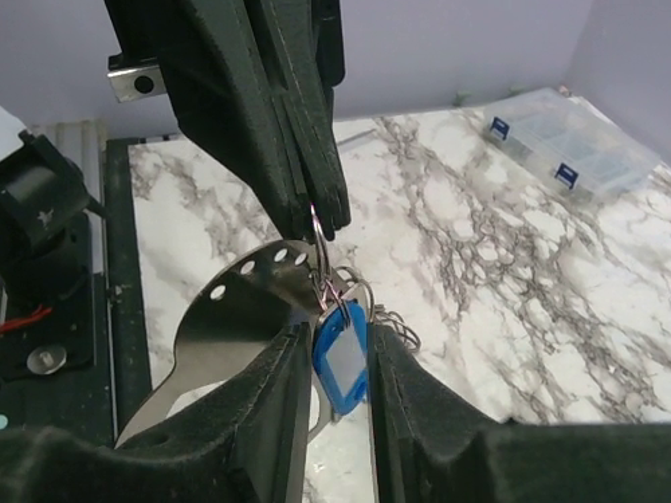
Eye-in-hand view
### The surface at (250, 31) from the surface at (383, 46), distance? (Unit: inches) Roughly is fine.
27

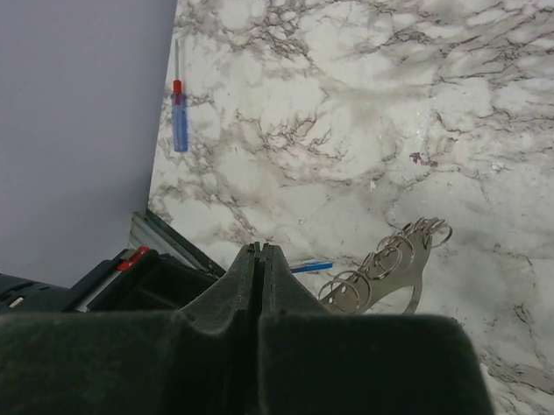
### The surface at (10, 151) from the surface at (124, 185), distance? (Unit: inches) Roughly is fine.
8

